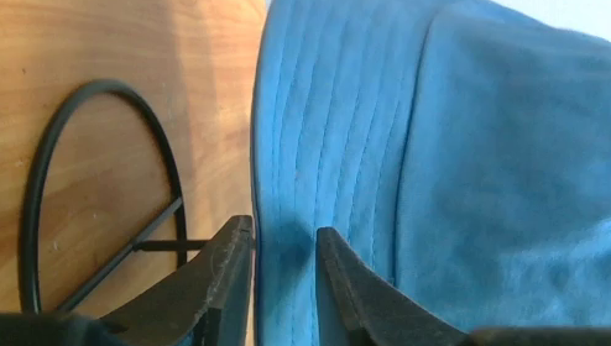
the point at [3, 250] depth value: 0.152 metres
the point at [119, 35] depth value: 0.238 metres
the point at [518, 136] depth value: 0.171 metres
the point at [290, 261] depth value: 0.145 metres
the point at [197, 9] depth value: 0.363 metres
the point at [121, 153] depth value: 0.234 metres
